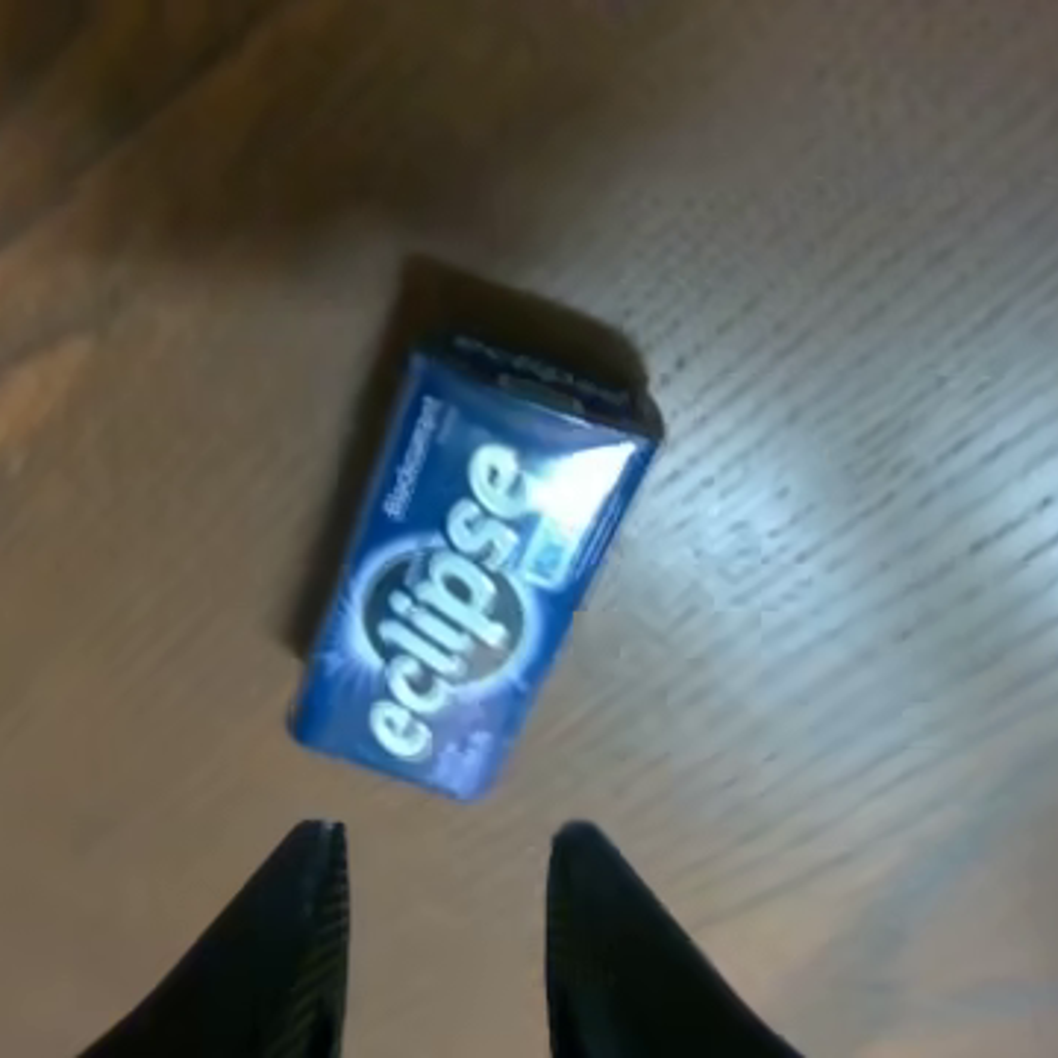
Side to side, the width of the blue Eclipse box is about 0.037m.
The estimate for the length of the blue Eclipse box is 0.077m.
